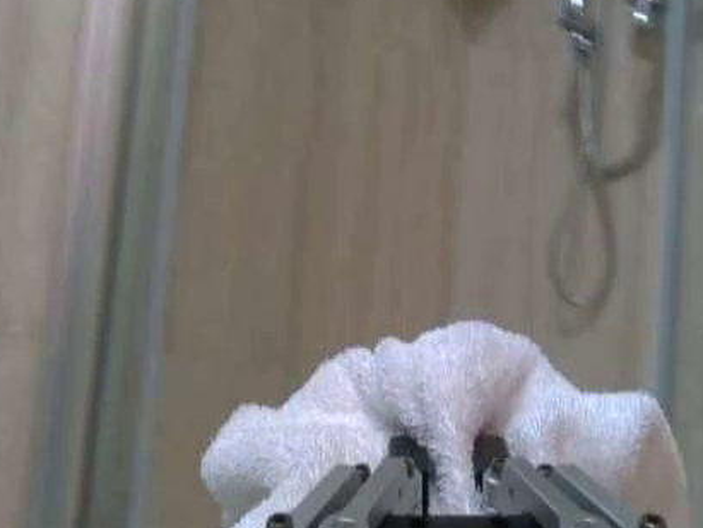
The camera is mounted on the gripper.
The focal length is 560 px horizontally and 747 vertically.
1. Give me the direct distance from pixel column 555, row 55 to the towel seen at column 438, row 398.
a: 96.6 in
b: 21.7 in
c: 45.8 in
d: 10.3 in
c: 45.8 in
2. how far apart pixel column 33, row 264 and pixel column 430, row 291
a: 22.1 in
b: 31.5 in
b: 31.5 in
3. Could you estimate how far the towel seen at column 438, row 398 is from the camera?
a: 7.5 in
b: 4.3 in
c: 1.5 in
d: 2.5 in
a: 7.5 in
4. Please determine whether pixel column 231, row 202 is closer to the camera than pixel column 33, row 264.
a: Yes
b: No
b: No
